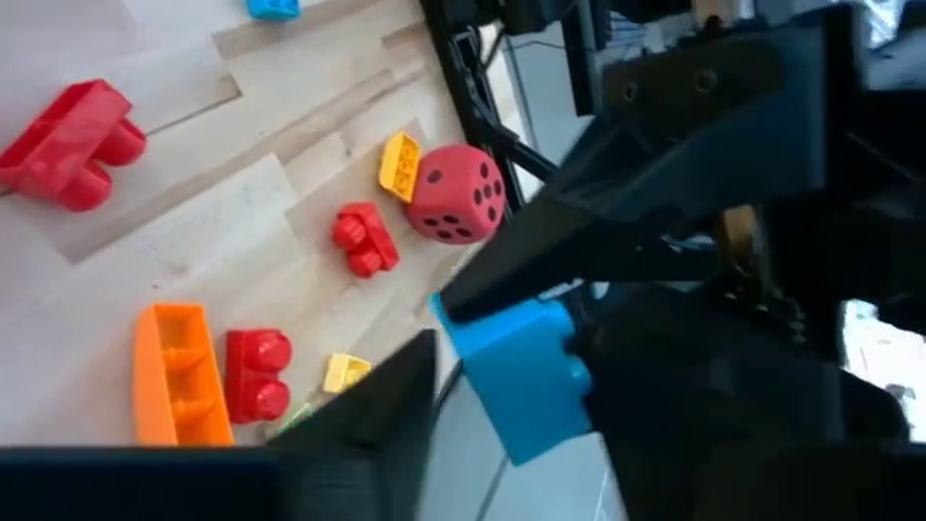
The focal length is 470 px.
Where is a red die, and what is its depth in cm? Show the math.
Location: (455, 210)
Edges: (445, 241), (473, 147)
Apparent size = sqrt((473 - 445)^2 + (241 - 147)^2) = 98 px
Physical size: about 10.3 cm
Distance = focal length * physical size / apparent size = 470 * 10.3 / 98 = 49.4 cm
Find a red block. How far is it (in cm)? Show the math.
Location: (258, 348)
Edges: (258, 330), (258, 420)
Apparent size = 420 - 330 = 90 px
Physical size: about 6.0 cm
Distance = focal length * physical size / apparent size = 470 * 6.0 / 90 = 31.3 cm
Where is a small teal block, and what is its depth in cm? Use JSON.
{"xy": [528, 378], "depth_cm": 9.9}
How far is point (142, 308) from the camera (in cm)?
28.1
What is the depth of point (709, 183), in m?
0.092
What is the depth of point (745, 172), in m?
0.090
